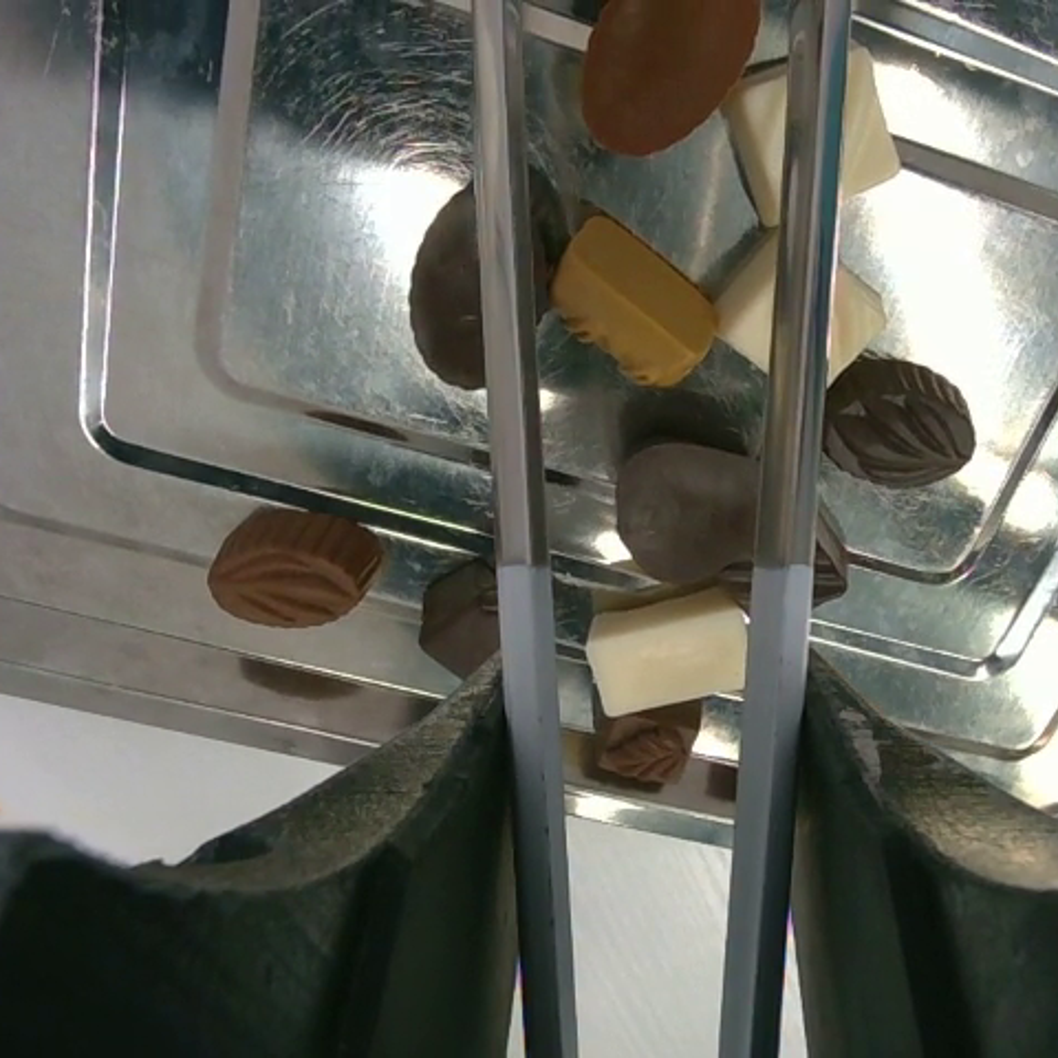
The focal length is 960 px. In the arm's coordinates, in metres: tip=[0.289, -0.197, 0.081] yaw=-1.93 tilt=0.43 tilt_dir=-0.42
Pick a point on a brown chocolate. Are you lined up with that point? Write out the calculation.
Brown chocolate: pixel (671, 45)
Going straight down, the gripper lands at: (652, 516)
Error right in the picture ~ 0.004 m
Error up in the picture ~ 0.086 m
Picture right, in the arm's axes = (cos(yaw), sin(yaw)) = (cos(-1.93), sin(-1.93)) = (-0.352, -0.936)
Picture up, in the arm's axes = (-sin(yaw), cos(yaw)) = (0.936, -0.352)
Move = error right * picture right + error up * picture up = 0.004 * (-0.352, -0.936) + 0.086 * (0.936, -0.352) = (0.079, -0.034) m
Goal = tip + move = (0.289, -0.197) + (0.079, -0.034) = (0.368, -0.231) m
Length of the move = sqrt(0.079**2 + (-0.034)**2) = 0.086 m
Lined up (within 0.02 m)? 0.086 >= 0.02, so no
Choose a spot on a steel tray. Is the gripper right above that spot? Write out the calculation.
Steel tray: pixel (87, 203)
Going straight down, the gripper lands at: (652, 516)
Error right in the picture ~ -0.106 m
Error up in the picture ~ 0.061 m
Picture right, in the arm's axes = (cos(yaw), sin(yaw)) = (cos(-1.93), sin(-1.93)) = (-0.352, -0.936)
Picture up, in the arm's axes = (-sin(yaw), cos(yaw)) = (0.936, -0.352)
Move = error right * picture right + error up * picture up = -0.106 * (-0.352, -0.936) + 0.061 * (0.936, -0.352) = (0.094, 0.078) m
Goal = tip + move = (0.289, -0.197) + (0.094, 0.078) = (0.383, -0.119) m
Length of the move = sqrt(0.094**2 + 0.078**2) = 0.122 m
Lined up (within 0.02 m)? 0.122 >= 0.02, so no
